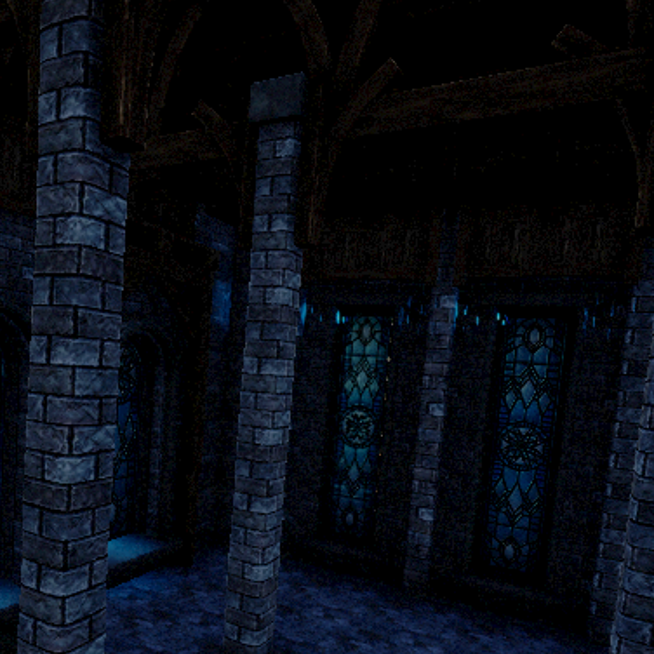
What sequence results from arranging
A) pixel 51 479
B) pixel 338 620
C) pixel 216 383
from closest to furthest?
pixel 51 479
pixel 338 620
pixel 216 383

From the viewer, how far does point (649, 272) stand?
9546 millimetres

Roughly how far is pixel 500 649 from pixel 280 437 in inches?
207

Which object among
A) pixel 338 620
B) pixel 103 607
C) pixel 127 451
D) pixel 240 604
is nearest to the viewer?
pixel 103 607

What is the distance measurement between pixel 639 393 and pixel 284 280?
20.3 ft

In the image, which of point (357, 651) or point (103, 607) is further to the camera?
point (357, 651)

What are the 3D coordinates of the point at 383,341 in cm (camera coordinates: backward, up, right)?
(-1145, -37, 105)

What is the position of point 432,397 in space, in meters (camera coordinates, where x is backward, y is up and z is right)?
(-10.47, -1.35, 1.86)

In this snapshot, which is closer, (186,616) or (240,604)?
(240,604)

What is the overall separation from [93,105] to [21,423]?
5.25m

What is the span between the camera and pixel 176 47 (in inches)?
302

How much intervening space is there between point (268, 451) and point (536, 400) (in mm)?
5872

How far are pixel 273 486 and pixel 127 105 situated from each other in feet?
14.1

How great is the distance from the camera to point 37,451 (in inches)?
142

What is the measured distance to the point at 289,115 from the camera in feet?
21.5

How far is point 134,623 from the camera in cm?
763

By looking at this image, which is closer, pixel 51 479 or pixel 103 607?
pixel 51 479

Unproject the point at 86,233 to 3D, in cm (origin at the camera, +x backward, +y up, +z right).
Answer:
(-370, 62, -163)

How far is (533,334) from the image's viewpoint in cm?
1049

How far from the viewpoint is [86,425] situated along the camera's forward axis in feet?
11.9

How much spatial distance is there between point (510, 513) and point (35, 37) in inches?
386

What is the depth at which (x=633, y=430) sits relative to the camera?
366 inches

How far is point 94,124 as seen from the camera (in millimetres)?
3776
